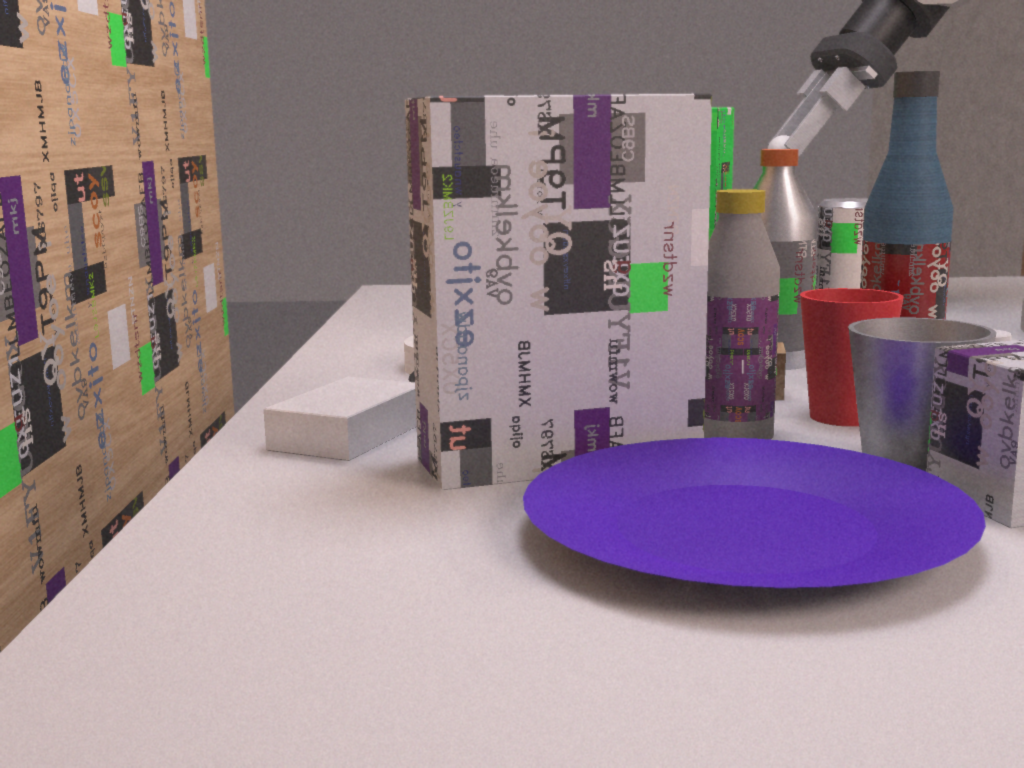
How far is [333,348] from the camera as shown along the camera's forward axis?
1.050m

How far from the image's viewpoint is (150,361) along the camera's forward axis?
1174 mm

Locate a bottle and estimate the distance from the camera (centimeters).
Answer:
(741, 320), 70.3 centimeters

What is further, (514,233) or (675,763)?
(514,233)

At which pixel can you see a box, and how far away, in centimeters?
[555,277], 63.4 centimeters

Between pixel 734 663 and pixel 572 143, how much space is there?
0.307m

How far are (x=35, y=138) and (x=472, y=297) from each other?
0.480 meters

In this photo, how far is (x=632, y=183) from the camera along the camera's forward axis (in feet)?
2.085

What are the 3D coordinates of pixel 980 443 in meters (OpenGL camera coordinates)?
(0.241, -0.031, -0.585)

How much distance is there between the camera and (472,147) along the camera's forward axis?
605mm

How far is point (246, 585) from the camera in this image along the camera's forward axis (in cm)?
51.4

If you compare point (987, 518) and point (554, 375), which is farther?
point (554, 375)

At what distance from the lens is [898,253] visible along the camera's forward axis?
31.09 inches

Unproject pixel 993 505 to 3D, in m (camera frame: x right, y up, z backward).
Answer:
(0.245, -0.062, -0.579)

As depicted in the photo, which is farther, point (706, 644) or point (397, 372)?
point (397, 372)

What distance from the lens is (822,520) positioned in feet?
1.880

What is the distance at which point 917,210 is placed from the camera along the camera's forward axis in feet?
2.559

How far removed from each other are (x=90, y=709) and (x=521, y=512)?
25.6cm

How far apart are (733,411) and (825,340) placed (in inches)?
3.41
